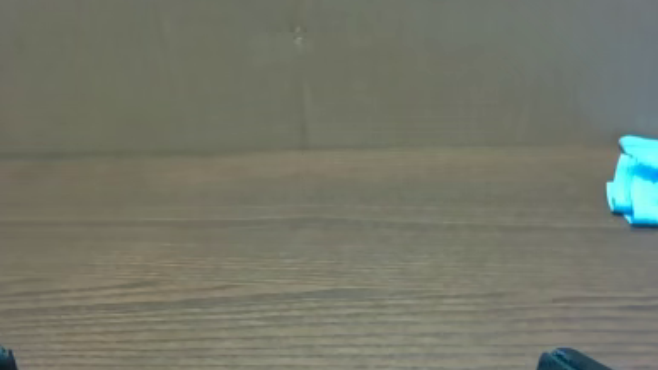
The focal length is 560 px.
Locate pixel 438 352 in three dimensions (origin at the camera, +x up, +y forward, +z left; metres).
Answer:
(-0.104, 0.354, -0.067)

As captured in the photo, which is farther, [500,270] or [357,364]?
[500,270]

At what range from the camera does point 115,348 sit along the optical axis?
0.369 meters

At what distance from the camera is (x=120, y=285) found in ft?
1.419

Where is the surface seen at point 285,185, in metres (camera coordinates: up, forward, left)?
(0.000, 0.572, 0.046)

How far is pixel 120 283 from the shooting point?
435 mm

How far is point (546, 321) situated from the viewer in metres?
0.373

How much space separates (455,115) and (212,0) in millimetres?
289

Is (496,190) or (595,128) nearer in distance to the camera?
(496,190)

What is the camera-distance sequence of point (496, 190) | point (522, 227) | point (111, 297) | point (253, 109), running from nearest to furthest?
point (111, 297), point (522, 227), point (496, 190), point (253, 109)

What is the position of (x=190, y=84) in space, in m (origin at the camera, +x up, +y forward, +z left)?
(0.116, 0.625, 0.161)

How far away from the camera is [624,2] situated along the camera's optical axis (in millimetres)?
541

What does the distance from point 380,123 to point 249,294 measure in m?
0.283

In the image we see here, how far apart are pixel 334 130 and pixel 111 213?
0.260 m

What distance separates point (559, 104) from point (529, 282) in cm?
25.8

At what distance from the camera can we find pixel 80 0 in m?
0.589

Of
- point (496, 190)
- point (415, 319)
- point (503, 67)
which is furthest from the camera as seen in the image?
point (503, 67)

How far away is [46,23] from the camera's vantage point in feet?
1.987

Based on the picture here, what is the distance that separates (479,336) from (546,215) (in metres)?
0.166

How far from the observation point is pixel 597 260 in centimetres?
42.7

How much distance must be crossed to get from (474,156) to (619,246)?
0.188 metres

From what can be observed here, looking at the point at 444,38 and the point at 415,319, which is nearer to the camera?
the point at 415,319

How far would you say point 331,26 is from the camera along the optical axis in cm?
57.8
